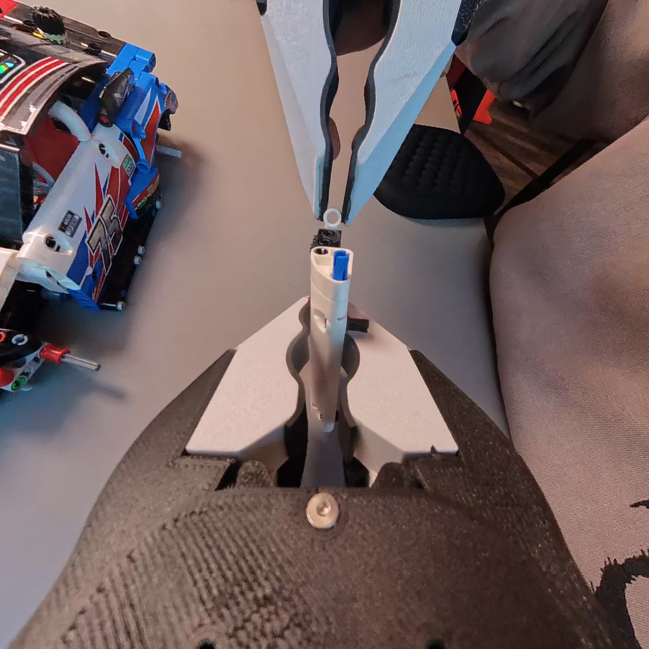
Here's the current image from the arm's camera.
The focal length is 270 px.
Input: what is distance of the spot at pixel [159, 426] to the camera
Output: 6.9 centimeters
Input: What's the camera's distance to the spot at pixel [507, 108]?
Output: 244.4 centimeters
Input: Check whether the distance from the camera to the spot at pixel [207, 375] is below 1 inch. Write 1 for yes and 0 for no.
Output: 0
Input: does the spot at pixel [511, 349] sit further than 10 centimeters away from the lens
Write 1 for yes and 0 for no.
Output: 1
